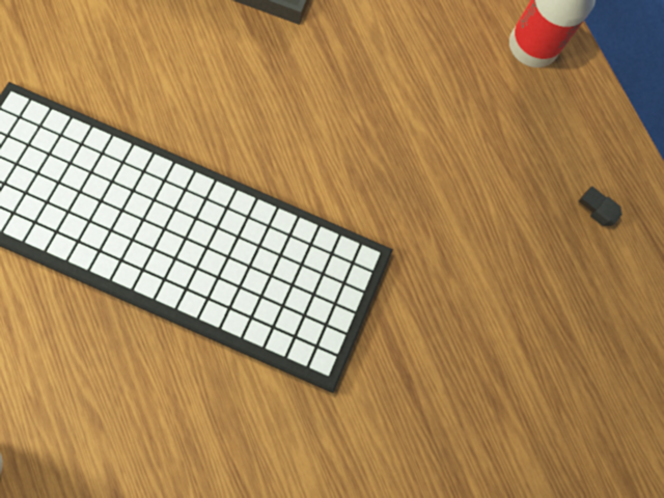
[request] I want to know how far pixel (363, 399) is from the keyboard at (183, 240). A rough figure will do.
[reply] ~20cm
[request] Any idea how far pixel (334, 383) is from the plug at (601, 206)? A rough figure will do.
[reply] ~28cm
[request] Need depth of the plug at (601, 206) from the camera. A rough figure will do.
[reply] ~65cm
